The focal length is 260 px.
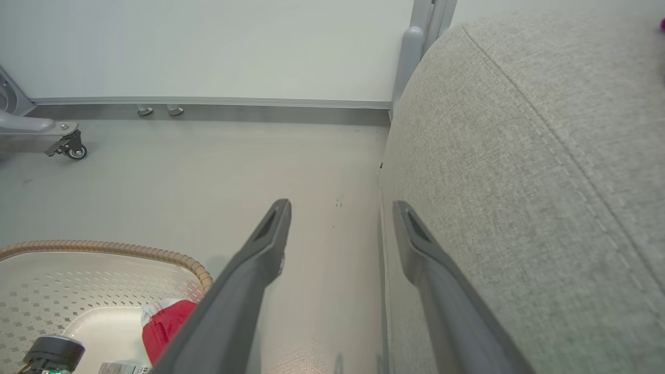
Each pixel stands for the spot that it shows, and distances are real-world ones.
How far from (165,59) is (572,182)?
68.0 centimetres

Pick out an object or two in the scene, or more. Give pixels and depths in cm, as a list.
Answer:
- seat (519, 182): 11.3 cm

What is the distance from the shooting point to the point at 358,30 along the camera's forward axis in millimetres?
481

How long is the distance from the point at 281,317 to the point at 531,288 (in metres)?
0.328

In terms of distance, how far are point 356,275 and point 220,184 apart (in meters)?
0.323

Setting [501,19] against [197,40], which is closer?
[501,19]

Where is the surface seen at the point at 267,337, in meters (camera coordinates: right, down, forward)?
(-0.086, 0.201, 0.334)

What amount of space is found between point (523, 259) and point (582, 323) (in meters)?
0.027

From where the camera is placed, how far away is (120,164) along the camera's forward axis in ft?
1.806

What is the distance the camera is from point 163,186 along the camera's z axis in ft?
1.673

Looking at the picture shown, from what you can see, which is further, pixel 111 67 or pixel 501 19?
pixel 111 67

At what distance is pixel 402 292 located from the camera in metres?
0.201

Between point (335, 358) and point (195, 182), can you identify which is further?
point (195, 182)

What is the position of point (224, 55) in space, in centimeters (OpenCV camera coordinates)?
(-22.5, -27.1, 52.3)

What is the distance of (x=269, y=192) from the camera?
499 mm

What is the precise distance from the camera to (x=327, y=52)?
0.513 metres

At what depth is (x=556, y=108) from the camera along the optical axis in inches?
4.67

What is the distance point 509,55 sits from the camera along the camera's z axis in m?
0.160
